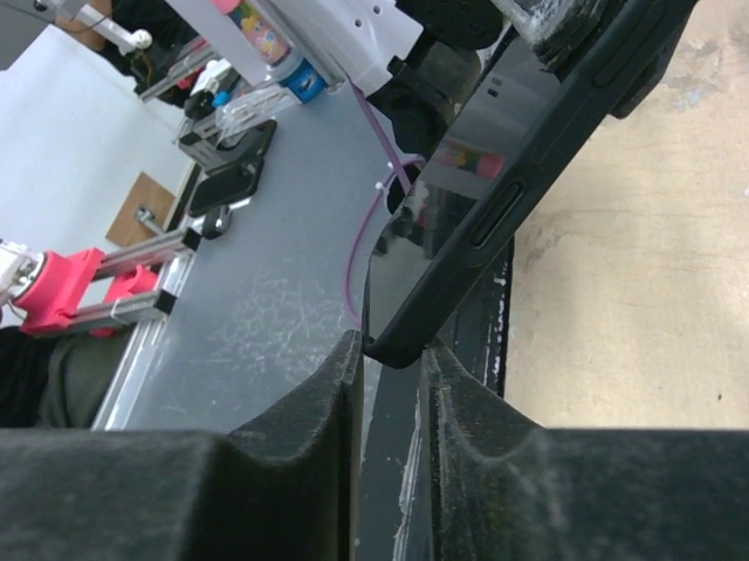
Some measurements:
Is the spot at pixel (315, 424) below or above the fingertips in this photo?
below
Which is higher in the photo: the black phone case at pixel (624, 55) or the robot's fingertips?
the black phone case at pixel (624, 55)
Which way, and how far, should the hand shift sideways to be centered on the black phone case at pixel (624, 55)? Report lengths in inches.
right 1.8
